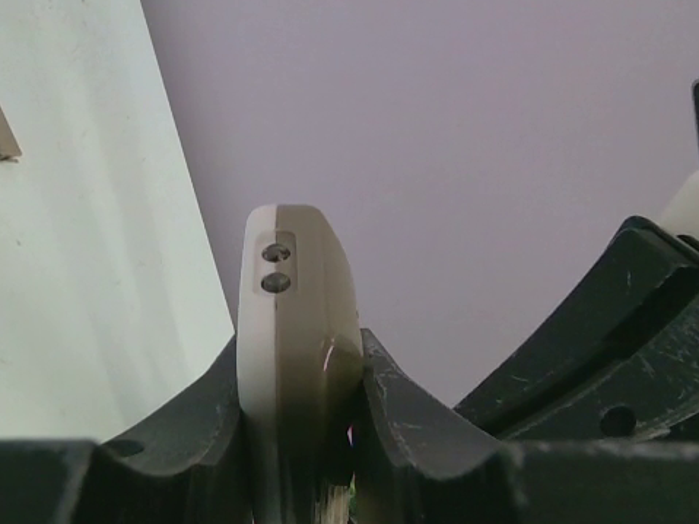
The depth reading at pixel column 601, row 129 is 30 inches.
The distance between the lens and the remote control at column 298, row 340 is 4 inches.
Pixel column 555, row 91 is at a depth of 30 inches.
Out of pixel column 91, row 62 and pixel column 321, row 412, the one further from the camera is pixel column 91, row 62.
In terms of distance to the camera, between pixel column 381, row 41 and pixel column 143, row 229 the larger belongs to pixel column 381, row 41.
